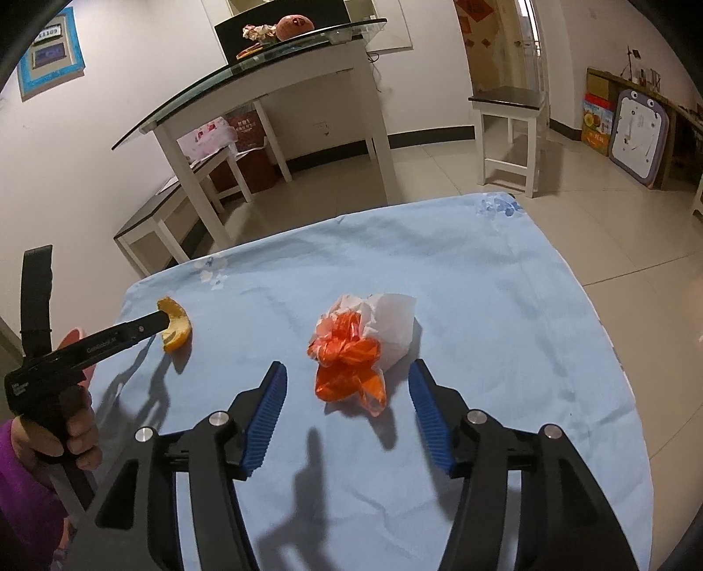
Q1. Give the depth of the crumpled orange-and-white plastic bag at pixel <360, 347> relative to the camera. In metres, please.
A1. 0.128

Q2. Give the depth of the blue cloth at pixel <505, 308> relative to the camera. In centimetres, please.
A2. 15.5

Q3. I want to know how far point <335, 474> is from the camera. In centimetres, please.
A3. 12.1

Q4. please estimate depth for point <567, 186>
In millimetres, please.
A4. 1019

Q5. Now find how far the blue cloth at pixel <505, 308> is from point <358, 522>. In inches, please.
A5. 6.0

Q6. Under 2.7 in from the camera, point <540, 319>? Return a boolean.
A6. False

